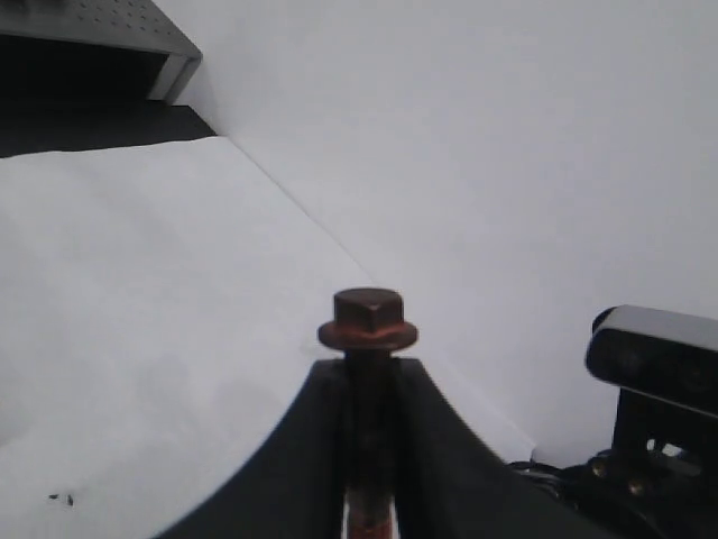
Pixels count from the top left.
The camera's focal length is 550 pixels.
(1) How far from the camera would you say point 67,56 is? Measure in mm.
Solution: 515mm
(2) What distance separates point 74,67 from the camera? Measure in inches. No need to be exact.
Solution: 21in
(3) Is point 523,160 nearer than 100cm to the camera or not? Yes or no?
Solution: Yes
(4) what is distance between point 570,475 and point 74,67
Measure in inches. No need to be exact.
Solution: 21in
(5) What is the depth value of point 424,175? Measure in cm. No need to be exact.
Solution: 60cm
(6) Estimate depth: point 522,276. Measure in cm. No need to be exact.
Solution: 60cm
